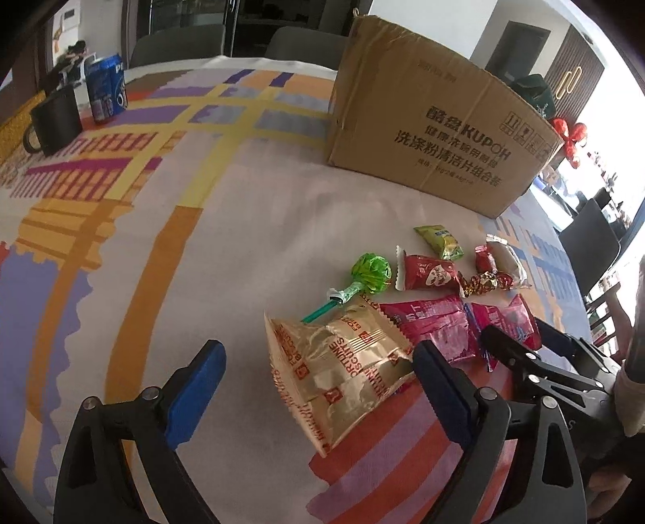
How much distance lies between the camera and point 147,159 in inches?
7.23

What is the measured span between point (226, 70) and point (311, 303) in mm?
537

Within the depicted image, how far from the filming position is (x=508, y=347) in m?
0.123

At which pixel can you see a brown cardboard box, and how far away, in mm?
(435, 129), 170 mm

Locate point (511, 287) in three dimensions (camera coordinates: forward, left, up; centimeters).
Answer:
(17.7, -17.6, -1.2)

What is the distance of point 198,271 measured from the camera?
142 mm

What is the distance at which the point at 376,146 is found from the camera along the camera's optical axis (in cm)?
19.6

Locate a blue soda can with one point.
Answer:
[107,86]

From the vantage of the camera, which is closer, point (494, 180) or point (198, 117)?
point (494, 180)

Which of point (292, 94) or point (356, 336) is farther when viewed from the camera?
point (292, 94)

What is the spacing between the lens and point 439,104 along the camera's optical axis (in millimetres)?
149

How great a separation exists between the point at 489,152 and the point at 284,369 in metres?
0.251

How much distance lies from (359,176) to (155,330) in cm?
21.3

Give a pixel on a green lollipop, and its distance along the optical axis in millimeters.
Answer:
(371, 272), 144 millimeters

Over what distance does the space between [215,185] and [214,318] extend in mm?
113

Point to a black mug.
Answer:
(55, 120)

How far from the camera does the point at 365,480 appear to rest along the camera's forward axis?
0.100 meters

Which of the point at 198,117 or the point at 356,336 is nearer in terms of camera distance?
the point at 356,336

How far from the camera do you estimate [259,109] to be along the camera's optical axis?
27.0 centimetres

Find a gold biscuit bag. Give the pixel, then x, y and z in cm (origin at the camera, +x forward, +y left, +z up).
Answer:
(343, 362), at (9.5, -1.0, -3.6)

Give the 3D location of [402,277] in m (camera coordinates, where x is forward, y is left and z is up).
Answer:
(0.159, -0.055, -0.002)

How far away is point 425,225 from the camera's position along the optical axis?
0.212m
